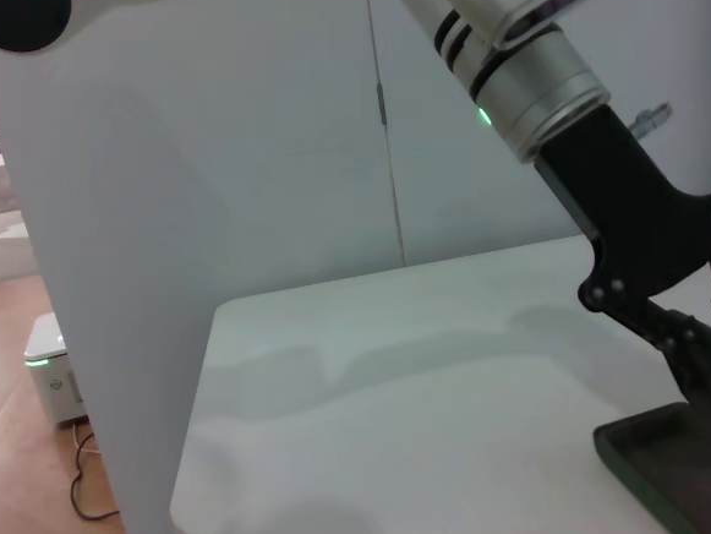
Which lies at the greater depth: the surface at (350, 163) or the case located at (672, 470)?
The surface at (350, 163)
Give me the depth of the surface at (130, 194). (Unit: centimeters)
Roughly 74 cm
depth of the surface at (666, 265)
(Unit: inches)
Roughly 15 in
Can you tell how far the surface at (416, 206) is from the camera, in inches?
Roughly 31 in
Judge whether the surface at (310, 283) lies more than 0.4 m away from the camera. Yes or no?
Yes
